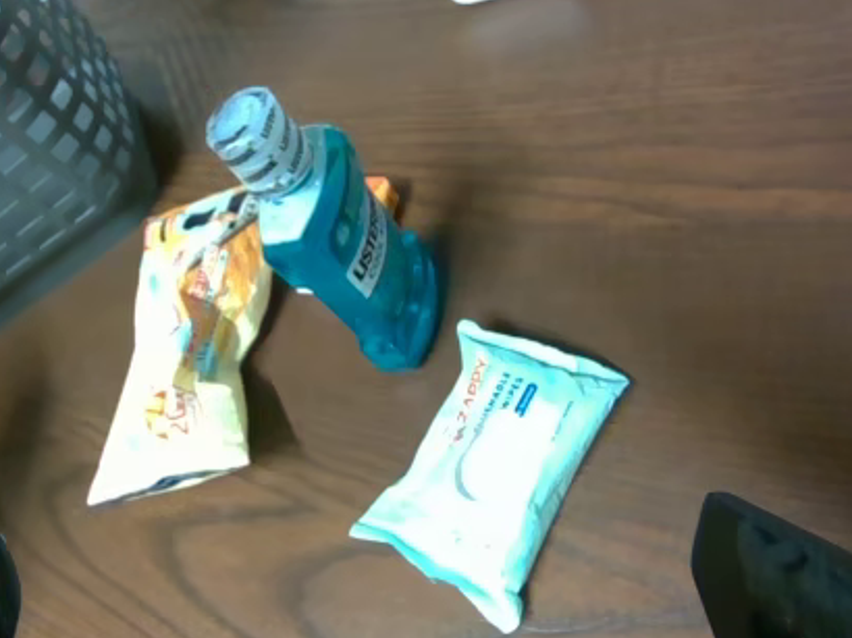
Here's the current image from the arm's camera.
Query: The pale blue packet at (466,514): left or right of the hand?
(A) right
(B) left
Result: A
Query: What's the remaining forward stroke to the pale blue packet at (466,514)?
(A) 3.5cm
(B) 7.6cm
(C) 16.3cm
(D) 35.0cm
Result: C
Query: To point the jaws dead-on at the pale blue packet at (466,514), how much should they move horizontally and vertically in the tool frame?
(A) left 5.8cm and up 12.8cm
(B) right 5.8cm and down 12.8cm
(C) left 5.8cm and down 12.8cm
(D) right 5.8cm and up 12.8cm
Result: B
